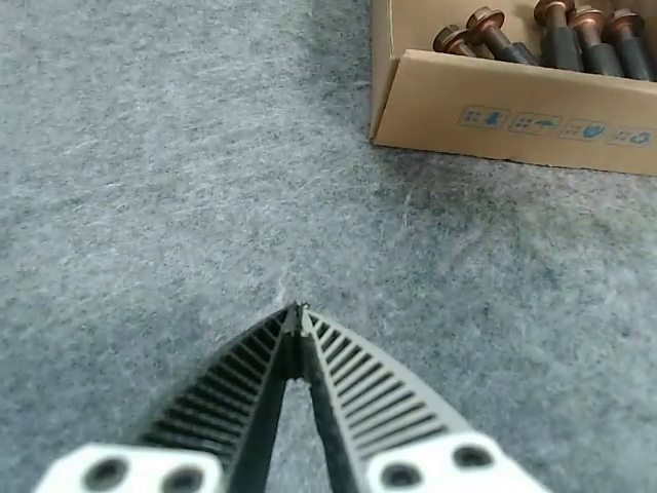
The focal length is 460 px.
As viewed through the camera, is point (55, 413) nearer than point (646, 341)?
Yes

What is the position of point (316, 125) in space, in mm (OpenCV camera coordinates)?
(-6, -57, 221)

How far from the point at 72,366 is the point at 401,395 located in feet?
0.41

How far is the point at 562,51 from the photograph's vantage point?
236 millimetres

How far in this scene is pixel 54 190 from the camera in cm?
19.2

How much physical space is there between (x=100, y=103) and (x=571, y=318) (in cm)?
22.6

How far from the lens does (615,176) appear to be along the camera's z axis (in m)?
0.22

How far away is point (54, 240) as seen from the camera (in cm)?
18.2

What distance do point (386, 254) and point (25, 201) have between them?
14.9cm

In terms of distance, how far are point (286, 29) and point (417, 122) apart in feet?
0.33

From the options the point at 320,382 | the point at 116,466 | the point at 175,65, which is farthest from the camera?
the point at 175,65

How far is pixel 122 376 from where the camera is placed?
16.2 cm

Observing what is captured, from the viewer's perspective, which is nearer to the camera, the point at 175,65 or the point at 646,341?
the point at 646,341

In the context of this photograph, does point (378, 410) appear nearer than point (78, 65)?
Yes

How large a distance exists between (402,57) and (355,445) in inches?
5.52

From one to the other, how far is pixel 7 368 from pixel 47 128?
0.11 m

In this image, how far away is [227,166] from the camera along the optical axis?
0.20 m

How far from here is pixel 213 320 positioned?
173 mm

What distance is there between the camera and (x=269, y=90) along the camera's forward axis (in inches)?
8.97

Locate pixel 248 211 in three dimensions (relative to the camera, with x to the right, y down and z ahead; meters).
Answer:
(-0.034, -0.015, 0.196)

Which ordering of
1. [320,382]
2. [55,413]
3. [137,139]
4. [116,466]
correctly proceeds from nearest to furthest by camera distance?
1. [116,466]
2. [320,382]
3. [55,413]
4. [137,139]

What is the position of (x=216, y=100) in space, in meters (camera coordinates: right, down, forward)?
(-0.054, -0.070, 0.222)

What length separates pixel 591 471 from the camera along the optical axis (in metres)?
0.16
